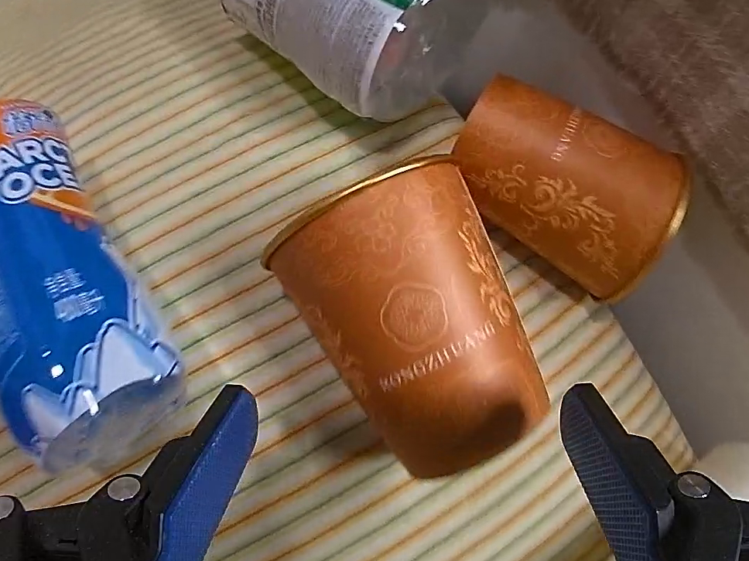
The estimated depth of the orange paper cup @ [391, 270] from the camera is 12 cm.
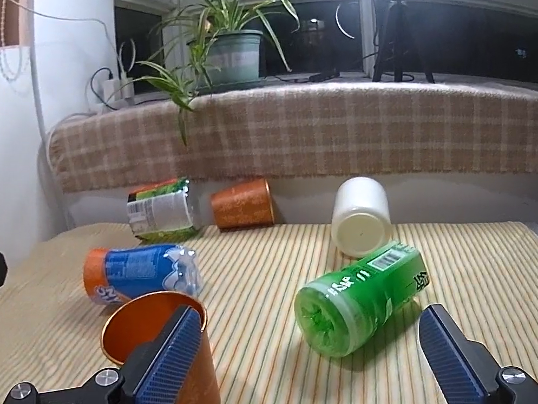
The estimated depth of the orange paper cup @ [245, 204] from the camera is 46 cm.
